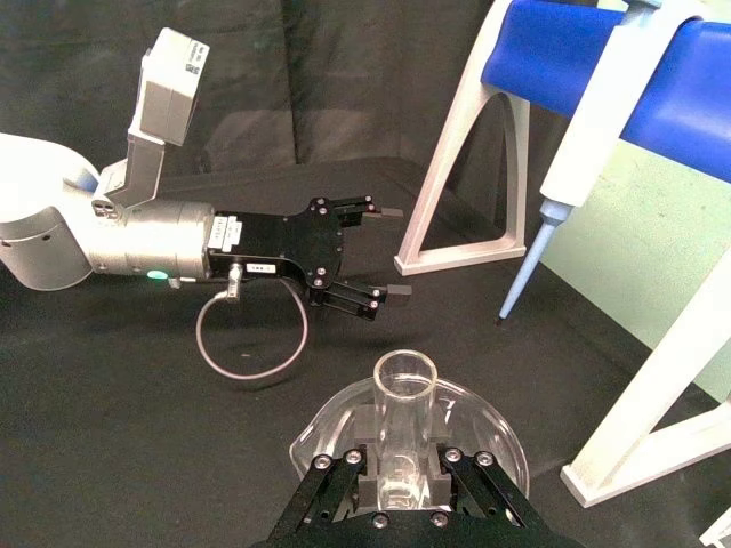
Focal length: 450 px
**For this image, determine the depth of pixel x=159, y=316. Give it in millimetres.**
Approximately 427 mm.

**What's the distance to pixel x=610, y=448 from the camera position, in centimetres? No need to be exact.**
28 cm or so.

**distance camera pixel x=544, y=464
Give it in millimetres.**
Depth: 326 mm.

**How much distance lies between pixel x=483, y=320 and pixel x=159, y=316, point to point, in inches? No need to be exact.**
The distance is about 12 in.

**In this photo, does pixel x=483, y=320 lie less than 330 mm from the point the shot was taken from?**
no

